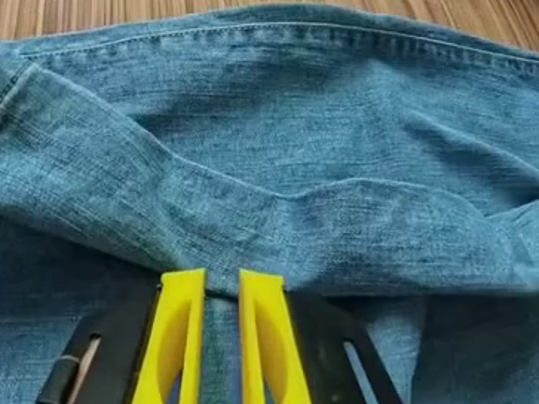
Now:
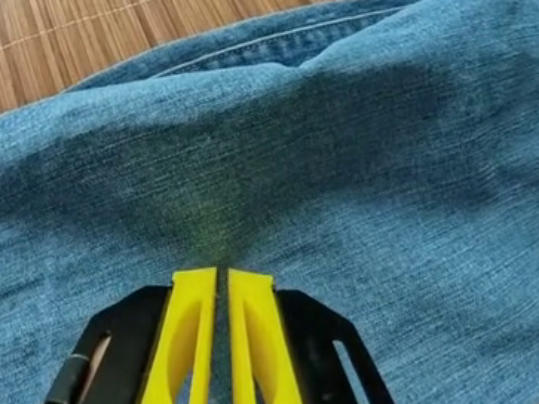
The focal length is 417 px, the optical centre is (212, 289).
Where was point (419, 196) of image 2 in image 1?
[479, 178]
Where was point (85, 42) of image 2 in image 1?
out of view
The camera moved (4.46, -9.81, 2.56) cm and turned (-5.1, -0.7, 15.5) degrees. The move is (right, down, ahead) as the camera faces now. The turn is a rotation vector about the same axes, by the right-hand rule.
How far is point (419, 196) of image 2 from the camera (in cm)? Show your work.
Same point in image 1: (479, 178)
Lens distortion: too large to triangulate
Estimated depth ~ 22.4 cm
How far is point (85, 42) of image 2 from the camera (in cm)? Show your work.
Same point in image 1: out of view, so can't triangulate
Estimated depth ~ 22.4 cm
